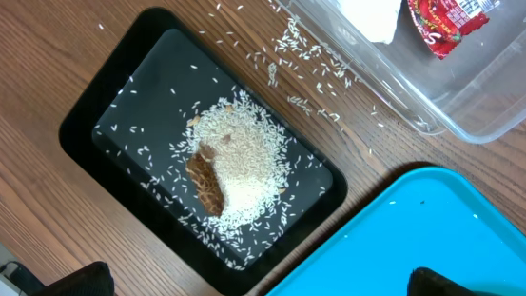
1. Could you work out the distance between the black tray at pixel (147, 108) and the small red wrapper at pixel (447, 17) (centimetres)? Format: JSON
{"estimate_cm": 31.2}
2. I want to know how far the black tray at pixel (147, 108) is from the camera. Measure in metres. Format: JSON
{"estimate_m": 0.345}
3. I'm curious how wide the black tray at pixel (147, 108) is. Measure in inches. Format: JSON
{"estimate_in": 7.4}
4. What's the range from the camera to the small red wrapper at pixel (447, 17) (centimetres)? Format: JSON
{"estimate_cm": 27.7}
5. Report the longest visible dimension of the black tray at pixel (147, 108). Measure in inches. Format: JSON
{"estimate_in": 10.8}
